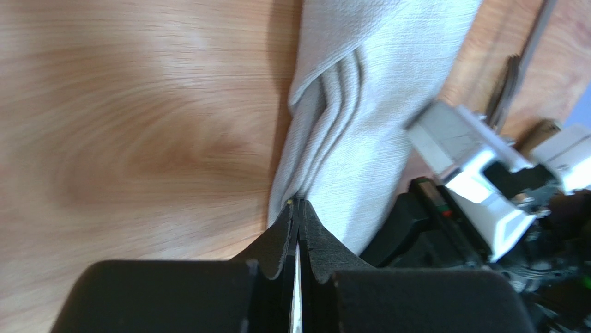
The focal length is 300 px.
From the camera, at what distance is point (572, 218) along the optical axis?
183 mm

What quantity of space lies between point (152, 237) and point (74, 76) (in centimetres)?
6.5

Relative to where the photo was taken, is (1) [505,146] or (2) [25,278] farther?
(1) [505,146]

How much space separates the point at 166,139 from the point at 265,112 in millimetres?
40

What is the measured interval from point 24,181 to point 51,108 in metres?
0.023

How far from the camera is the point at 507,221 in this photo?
5.80 inches

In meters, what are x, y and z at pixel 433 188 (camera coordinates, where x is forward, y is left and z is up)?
(0.181, -0.081, -0.011)

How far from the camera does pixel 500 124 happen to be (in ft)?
0.969

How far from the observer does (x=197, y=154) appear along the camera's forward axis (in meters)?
0.114

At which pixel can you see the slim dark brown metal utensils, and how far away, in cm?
(509,77), 25.6 cm

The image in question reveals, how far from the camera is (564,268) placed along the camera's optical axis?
0.175 m

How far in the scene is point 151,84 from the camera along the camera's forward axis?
0.092 m

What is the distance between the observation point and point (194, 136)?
0.109 meters

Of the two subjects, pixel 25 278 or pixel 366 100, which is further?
pixel 366 100

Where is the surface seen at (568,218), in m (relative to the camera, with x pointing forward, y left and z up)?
(0.183, -0.166, -0.031)

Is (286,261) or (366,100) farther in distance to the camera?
(366,100)

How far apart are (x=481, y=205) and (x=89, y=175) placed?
0.172m

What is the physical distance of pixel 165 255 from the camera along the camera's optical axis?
128mm
